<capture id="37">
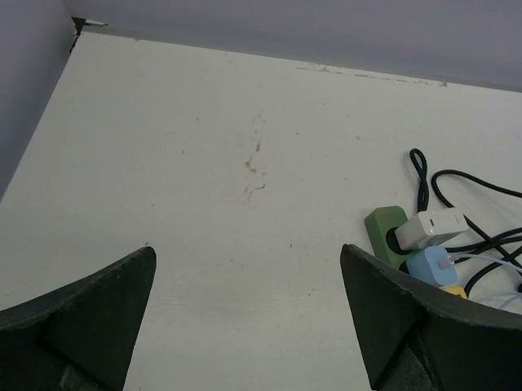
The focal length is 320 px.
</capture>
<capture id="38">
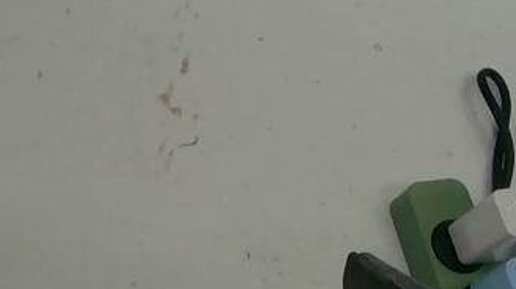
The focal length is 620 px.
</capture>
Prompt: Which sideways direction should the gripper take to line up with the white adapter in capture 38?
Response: right

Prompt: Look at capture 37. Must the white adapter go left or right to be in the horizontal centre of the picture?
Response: left

